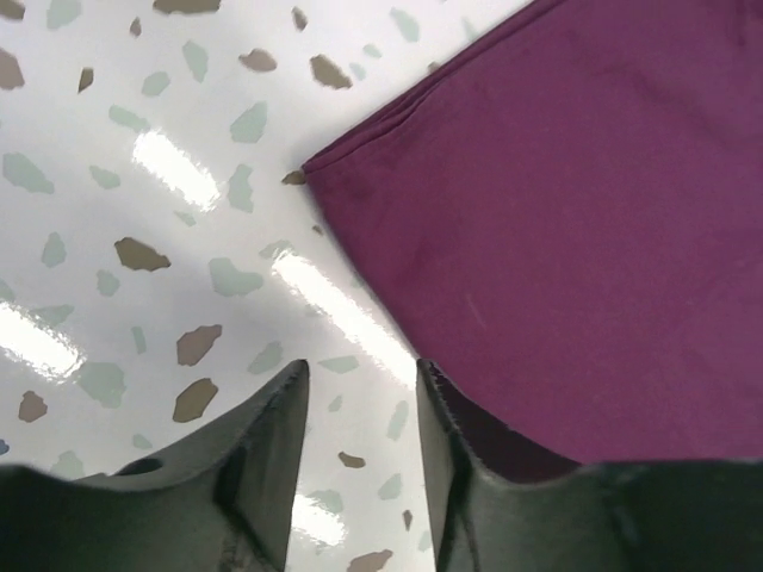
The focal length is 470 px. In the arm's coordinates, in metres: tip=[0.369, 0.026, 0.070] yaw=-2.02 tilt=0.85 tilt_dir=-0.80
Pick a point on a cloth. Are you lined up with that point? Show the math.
Cloth: at (550, 209)
Going straight down, the gripper lands at: (319, 338)
Offset right in the picture ≈ 0.122 m
Offset up in the picture ≈ 0.062 m
Picture right, in the arm's axes = (cos(yaw), sin(yaw)) = (cos(-2.02), sin(-2.02)) = (-0.434, -0.901)
Picture up, in the arm's axes = (-sin(yaw), cos(yaw)) = (0.901, -0.434)
Move = offset right * picture right + offset up * picture up = 0.122 * (-0.434, -0.901) + 0.062 * (0.901, -0.434) = (0.003, -0.137) m
Target = tip + move = (0.369, 0.026) + (0.003, -0.137) = (0.372, -0.111) m
Distance to move = sqrt(0.003^2 + (-0.137)^2) = 0.137 m
Lined up (within 0.02 m)? 0.137 >= 0.02, so no
